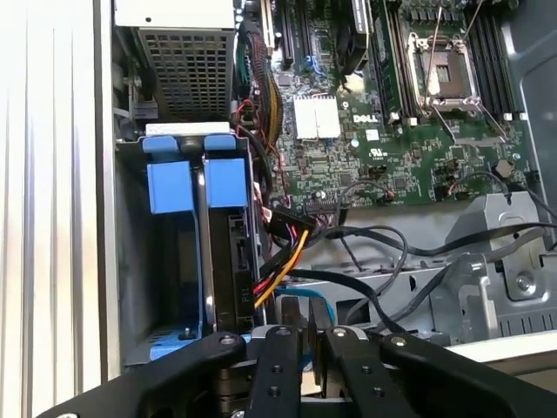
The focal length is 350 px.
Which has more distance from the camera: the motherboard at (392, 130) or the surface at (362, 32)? The motherboard at (392, 130)
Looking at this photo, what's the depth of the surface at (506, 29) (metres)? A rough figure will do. 0.41 metres
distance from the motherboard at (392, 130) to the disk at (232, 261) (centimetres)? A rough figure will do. 25 centimetres
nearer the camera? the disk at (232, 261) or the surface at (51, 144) The disk at (232, 261)
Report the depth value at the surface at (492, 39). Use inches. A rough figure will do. 16 inches
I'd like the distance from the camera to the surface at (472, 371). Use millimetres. 90 millimetres
